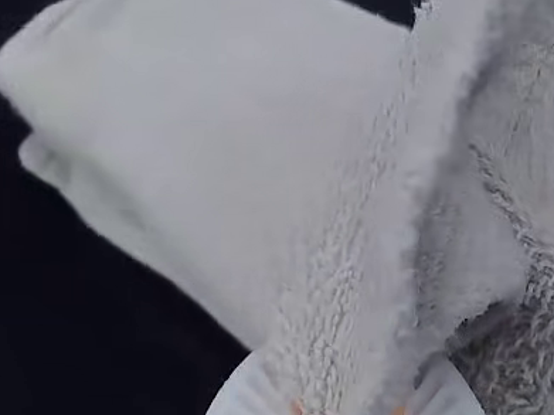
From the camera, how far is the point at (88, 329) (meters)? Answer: Approximately 0.249 meters.
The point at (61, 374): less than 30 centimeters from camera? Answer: Yes.
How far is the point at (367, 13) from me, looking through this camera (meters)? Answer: 0.257 meters from the camera.
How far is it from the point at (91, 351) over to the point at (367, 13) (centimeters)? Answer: Looks like 14.5 centimeters.
